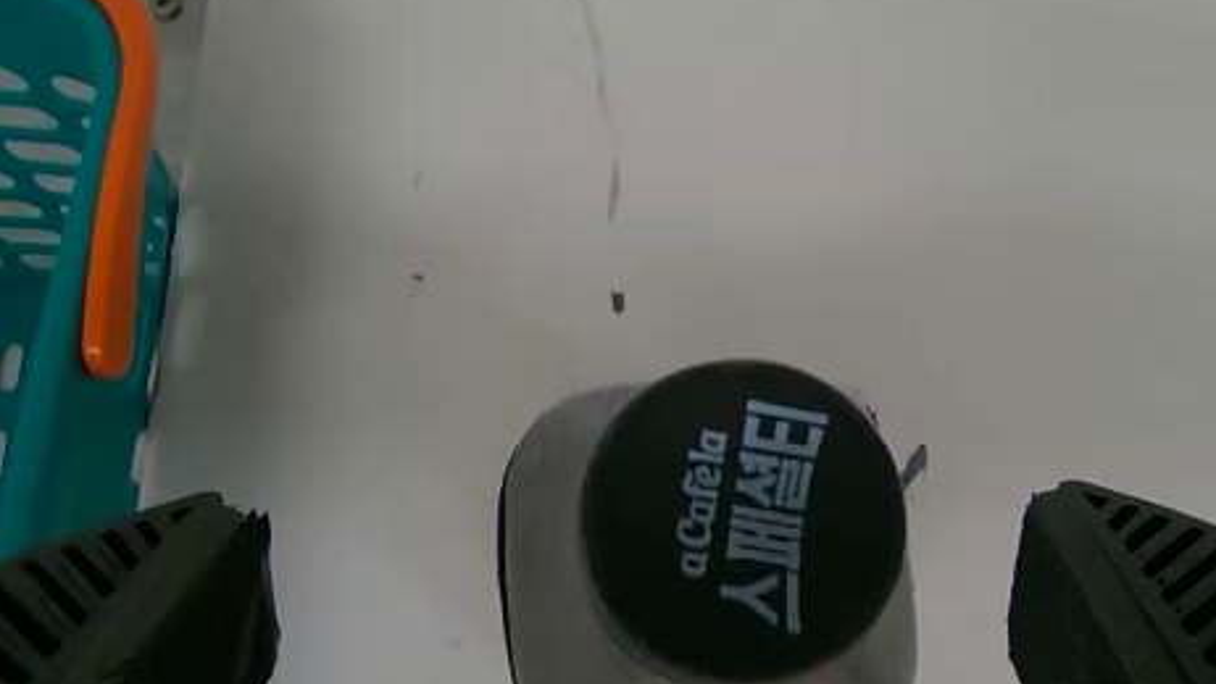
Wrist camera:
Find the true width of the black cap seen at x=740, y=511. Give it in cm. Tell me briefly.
Roughly 3.7 cm.
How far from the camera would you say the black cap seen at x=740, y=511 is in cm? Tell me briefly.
Estimated at 11.6 cm.
